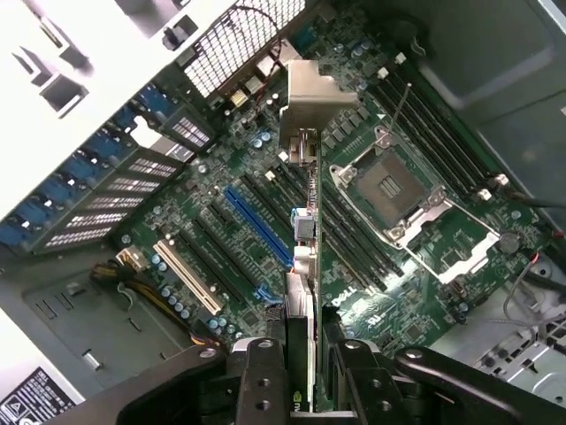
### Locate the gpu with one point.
(302,305)

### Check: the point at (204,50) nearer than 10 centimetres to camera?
no

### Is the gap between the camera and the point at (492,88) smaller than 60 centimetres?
yes

